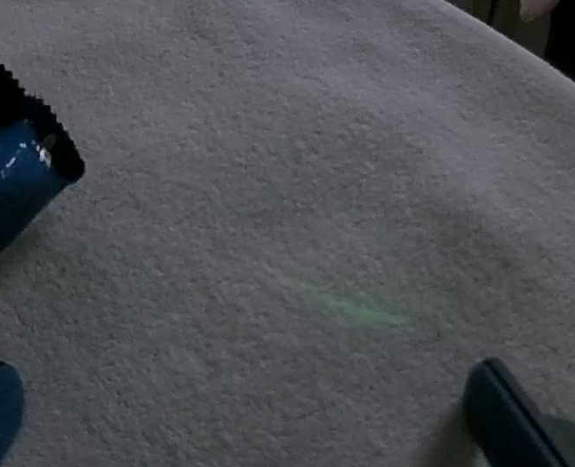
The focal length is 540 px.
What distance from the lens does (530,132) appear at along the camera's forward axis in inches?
6.48

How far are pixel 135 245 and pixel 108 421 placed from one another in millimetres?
45

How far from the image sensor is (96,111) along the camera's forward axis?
6.22 inches

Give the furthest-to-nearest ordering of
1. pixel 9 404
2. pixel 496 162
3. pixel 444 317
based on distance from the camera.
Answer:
1. pixel 496 162
2. pixel 444 317
3. pixel 9 404

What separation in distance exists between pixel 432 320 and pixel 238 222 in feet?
0.179

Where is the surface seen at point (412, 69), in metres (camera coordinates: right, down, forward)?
(0.044, -0.056, 0.178)

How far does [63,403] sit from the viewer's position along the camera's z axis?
0.354 ft

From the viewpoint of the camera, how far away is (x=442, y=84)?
175mm

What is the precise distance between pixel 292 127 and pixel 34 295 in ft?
0.285

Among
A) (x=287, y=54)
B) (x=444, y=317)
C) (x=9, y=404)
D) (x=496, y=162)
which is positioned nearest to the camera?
(x=9, y=404)

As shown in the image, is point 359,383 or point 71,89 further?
point 71,89

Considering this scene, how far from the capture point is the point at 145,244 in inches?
5.22

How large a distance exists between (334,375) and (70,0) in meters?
0.179

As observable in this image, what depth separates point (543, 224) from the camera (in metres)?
0.143

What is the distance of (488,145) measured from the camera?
0.159 metres

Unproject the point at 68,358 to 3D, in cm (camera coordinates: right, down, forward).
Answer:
(-5.0, 2.9, 11.4)

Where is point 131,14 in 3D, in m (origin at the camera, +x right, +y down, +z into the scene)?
(-0.059, -0.084, 0.189)

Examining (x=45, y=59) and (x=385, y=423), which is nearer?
(x=385, y=423)

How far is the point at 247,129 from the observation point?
0.157 metres

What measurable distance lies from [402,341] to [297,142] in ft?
0.214

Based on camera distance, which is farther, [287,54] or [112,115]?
[287,54]

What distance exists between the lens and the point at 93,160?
147 millimetres

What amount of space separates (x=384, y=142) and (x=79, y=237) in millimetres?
91
